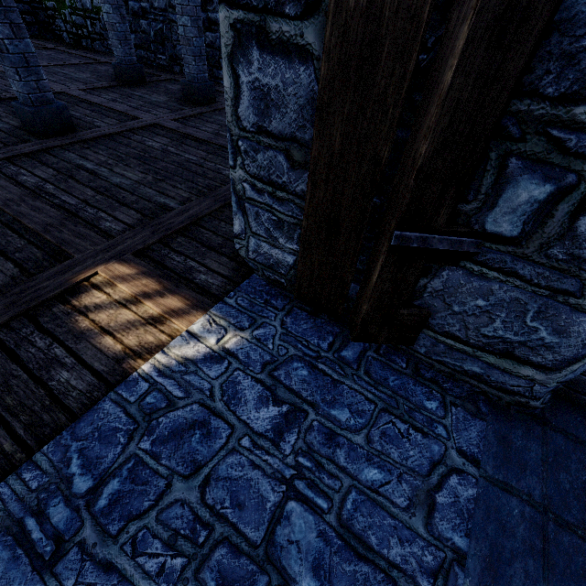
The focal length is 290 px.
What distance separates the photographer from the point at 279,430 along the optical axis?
5.48 ft

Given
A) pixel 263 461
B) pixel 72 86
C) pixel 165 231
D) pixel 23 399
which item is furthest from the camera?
pixel 72 86

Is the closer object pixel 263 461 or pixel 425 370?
pixel 263 461

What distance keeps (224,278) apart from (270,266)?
19.7 inches

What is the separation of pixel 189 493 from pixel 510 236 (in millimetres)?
1927

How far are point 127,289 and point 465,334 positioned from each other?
8.03 feet

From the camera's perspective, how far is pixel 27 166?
382 cm

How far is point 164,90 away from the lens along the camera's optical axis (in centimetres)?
736

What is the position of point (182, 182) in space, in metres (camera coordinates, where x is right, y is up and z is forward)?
(-1.45, 1.45, 3.85)

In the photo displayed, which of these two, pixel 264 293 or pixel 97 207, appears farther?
pixel 97 207

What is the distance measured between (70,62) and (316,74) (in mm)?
11499

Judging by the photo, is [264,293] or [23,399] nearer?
[23,399]

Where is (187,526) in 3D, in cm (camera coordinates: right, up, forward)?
(-48, -106, 134)

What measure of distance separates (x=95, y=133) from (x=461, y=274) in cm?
578

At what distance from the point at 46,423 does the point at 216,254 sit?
175cm

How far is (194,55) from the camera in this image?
612 cm

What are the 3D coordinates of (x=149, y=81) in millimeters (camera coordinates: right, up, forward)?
(-3830, 5666, 7832)

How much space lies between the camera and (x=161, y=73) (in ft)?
28.3

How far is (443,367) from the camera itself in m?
1.97

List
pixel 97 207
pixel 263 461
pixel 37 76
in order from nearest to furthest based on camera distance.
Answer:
pixel 263 461 < pixel 97 207 < pixel 37 76

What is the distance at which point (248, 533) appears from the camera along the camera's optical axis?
1336 mm

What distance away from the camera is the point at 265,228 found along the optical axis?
2131 millimetres

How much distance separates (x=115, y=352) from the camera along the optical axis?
198cm
